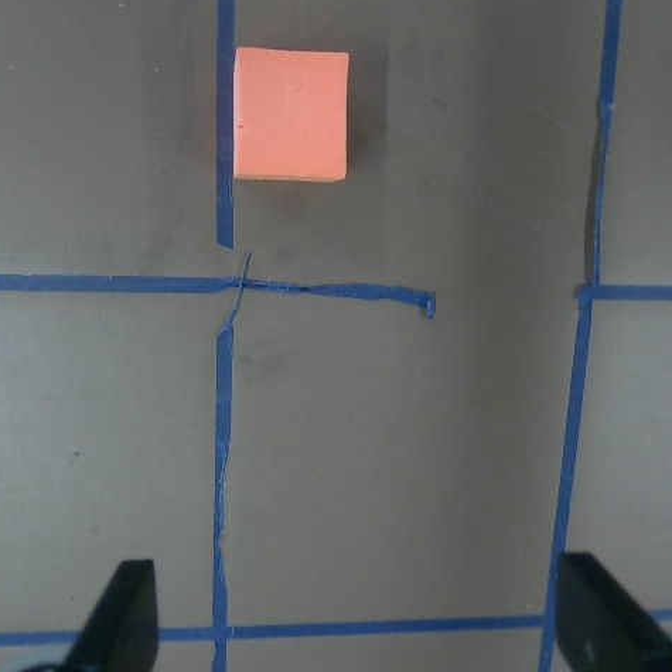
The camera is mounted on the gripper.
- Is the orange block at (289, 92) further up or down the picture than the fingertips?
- The orange block at (289, 92) is further up in the picture.
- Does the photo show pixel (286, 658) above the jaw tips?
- No.
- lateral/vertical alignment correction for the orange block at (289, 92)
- Needs 2.1 cm to the left and 16.2 cm up to point at the orange block at (289, 92).
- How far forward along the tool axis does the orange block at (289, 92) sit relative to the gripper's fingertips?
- Around 19.2 cm to go.
